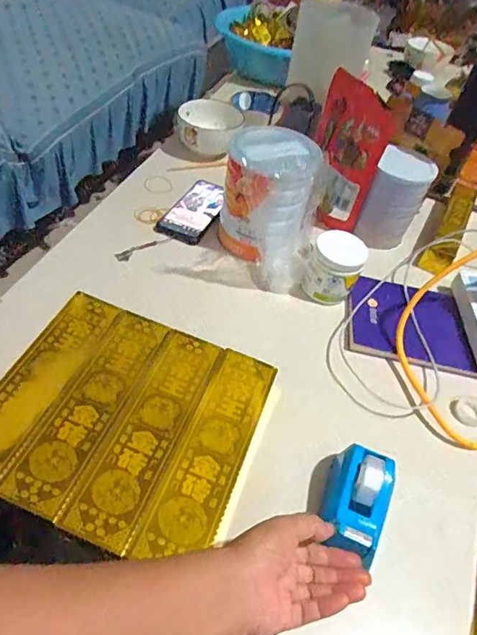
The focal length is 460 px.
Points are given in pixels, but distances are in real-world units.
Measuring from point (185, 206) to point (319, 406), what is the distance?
15.65 inches

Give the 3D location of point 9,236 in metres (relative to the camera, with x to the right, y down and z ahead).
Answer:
(-0.612, -0.216, 1.207)

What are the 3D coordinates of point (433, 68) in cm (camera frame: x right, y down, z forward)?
(54.9, -70.3, 135.4)

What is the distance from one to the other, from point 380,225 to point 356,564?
1.734 feet

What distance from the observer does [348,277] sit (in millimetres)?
642

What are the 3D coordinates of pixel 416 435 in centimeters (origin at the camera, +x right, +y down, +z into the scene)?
(21.1, 14.1, 55.9)

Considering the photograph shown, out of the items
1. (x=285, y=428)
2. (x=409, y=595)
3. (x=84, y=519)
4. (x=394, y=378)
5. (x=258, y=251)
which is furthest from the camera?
(x=258, y=251)

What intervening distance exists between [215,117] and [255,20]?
47.3cm

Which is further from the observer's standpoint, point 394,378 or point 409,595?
point 394,378

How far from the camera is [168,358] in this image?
53.5cm

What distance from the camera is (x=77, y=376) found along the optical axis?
50.3 centimetres

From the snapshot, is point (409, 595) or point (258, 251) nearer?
point (409, 595)

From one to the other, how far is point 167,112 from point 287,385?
1.303m

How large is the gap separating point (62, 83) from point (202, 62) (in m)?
0.570

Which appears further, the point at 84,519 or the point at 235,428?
the point at 235,428

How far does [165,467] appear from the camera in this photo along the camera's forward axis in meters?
0.449

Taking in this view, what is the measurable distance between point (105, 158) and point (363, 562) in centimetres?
131.4

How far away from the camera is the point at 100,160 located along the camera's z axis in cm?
139.0

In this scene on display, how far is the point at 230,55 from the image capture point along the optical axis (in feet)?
4.230

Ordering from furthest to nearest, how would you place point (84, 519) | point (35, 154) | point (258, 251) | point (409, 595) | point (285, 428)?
1. point (35, 154)
2. point (258, 251)
3. point (285, 428)
4. point (409, 595)
5. point (84, 519)

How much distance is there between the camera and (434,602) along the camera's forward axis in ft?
1.485

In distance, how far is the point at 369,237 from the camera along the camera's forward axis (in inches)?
30.79

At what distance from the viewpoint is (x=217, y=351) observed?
1.793 feet
